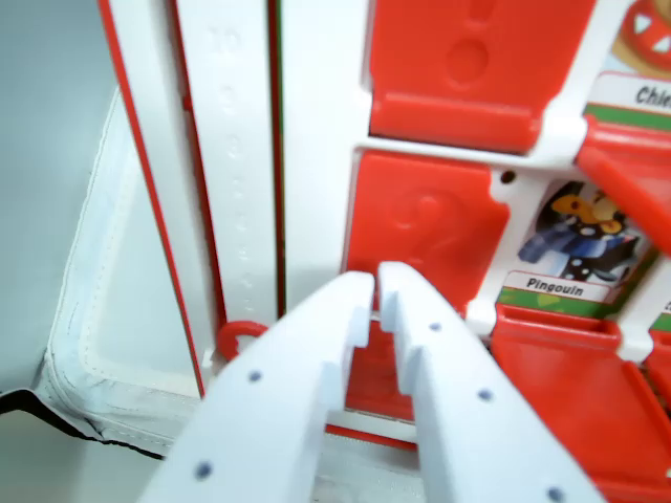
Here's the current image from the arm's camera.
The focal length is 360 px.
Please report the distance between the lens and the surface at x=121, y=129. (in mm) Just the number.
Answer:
150
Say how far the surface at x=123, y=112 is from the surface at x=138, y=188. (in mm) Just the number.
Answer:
34
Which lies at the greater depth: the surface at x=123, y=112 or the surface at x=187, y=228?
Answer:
surface at x=123, y=112
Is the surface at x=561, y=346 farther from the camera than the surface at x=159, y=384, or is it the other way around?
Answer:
surface at x=159, y=384
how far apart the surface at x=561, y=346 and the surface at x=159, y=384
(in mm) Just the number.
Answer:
126
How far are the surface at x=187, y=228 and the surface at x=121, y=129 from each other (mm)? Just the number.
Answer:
100
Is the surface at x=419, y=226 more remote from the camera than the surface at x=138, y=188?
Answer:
No.
